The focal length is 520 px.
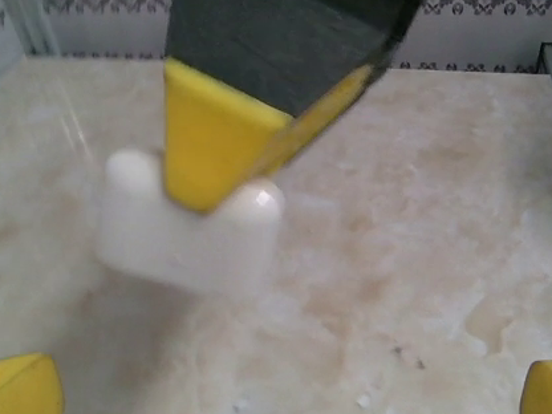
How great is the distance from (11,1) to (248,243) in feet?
2.60

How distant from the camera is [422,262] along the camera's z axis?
1.263 feet

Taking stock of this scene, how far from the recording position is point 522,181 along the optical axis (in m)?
0.44

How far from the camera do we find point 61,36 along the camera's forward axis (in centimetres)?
81.6

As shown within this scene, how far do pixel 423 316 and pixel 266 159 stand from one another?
0.812 ft

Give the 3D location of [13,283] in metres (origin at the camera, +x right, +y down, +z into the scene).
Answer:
(-0.207, 0.060, 0.417)

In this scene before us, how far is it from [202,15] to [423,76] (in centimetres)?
51.1

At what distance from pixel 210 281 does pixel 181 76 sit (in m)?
0.06

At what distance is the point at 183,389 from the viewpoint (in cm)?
33.0

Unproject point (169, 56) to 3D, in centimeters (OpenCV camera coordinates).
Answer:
(-2.6, -3.7, 12.9)

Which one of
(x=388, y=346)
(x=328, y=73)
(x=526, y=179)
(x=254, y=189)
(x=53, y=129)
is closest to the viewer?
(x=328, y=73)

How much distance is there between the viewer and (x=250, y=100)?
4.93 inches

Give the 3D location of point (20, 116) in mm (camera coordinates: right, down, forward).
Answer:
(-307, -109, 628)

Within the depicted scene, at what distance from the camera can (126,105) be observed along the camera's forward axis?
2.022 ft

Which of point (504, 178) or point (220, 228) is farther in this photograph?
point (504, 178)

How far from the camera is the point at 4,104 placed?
25.90 inches

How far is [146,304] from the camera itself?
1.265 feet

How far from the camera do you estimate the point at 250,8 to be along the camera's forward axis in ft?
0.42

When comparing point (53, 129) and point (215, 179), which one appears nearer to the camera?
point (215, 179)

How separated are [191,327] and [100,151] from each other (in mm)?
262

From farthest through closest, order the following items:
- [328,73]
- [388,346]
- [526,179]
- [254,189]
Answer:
[526,179]
[388,346]
[254,189]
[328,73]

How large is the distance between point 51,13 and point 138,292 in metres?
0.59

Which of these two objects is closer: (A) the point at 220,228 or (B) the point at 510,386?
(A) the point at 220,228
